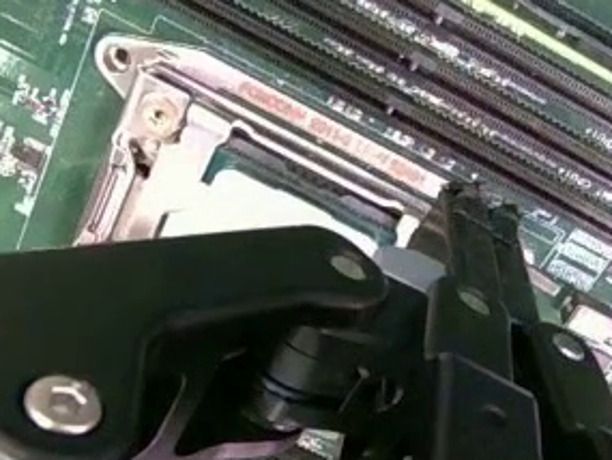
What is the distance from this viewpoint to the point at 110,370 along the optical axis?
0.261 feet

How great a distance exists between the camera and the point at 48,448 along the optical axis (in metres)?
0.069

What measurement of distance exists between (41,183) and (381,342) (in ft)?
0.370

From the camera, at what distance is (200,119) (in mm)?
178

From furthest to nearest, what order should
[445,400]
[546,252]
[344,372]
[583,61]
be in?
[546,252] > [583,61] > [344,372] > [445,400]

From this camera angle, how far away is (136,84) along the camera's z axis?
0.179 m

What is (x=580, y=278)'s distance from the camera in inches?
7.32

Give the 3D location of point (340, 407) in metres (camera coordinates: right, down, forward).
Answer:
(0.005, 0.023, 0.111)

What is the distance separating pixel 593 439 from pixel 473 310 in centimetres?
2.9

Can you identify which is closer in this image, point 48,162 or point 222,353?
point 222,353

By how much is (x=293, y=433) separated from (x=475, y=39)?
0.299 ft

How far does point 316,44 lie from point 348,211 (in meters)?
0.035

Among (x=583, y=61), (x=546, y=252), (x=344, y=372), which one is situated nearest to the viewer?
(x=344, y=372)

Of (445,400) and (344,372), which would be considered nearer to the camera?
(445,400)

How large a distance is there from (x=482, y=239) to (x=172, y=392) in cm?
6.7

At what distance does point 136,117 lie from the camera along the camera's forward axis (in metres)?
0.182

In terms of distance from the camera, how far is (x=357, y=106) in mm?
175

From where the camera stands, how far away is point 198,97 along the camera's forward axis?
18.0 centimetres

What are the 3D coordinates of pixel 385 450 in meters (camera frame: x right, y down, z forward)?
(0.009, 0.025, 0.095)

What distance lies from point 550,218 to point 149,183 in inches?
3.40

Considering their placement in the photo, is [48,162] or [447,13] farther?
[48,162]

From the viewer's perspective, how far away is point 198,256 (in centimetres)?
10.2

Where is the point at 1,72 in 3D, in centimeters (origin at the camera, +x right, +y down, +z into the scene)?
(-6.3, -3.3, 18.8)
